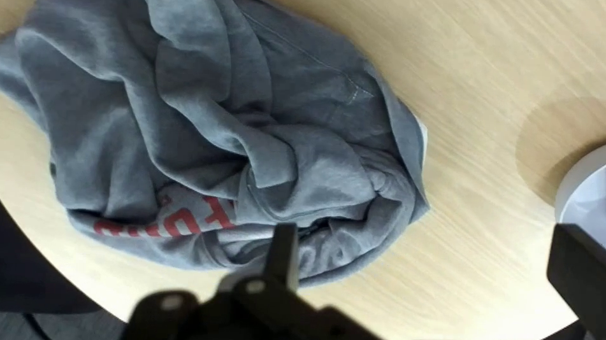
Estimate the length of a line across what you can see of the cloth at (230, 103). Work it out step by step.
Actual size: about 34.0 cm
Edges: (85, 234), (317, 25)
Size in pixels = sqrt((317 - 85)^2 + (234 - 25)^2) = 312 px
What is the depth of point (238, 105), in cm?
49.5
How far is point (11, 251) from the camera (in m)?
0.993
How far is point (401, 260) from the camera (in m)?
0.658
